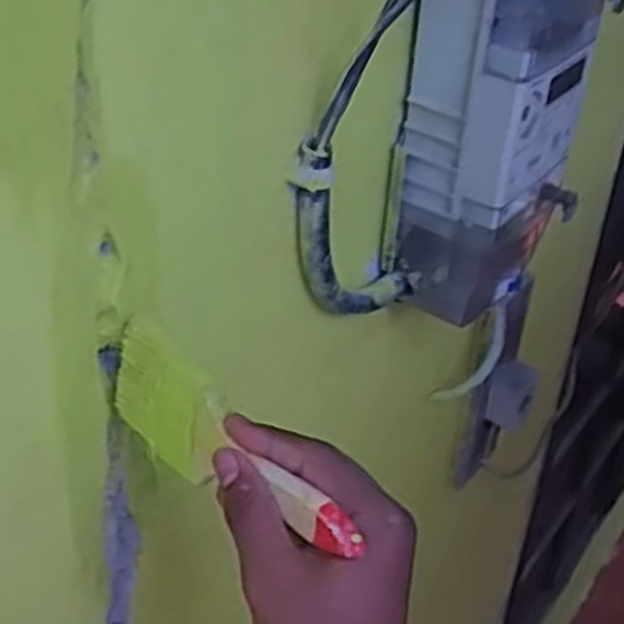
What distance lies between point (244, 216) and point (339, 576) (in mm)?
240

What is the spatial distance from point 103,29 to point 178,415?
18.8 cm

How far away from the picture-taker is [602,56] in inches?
46.44

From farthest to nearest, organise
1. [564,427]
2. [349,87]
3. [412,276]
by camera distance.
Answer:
1. [564,427]
2. [412,276]
3. [349,87]

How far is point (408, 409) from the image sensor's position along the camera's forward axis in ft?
3.077

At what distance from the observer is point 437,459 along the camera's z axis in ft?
3.609

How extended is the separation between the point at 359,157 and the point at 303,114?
109 mm

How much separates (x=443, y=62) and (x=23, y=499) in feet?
1.250

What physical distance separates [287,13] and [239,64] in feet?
0.148

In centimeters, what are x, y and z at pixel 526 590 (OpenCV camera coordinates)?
(50.9, 65.9, 213.6)

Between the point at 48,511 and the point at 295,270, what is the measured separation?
0.705 ft

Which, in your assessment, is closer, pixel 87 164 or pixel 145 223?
pixel 87 164

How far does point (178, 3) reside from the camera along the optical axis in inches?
17.22

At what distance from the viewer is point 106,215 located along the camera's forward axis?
17.74 inches

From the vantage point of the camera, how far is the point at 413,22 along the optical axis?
0.603 m

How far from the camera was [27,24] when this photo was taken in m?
0.362

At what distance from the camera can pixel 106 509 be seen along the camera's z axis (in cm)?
56.4

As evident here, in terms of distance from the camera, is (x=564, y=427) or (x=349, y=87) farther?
(x=564, y=427)

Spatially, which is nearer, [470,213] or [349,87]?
[349,87]

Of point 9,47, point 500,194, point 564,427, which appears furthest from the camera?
point 564,427

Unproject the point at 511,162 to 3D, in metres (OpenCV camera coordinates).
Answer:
(0.140, -0.105, 0.622)

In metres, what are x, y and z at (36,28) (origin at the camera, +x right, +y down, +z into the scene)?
(-0.112, -0.115, 0.367)

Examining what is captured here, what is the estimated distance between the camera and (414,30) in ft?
1.990
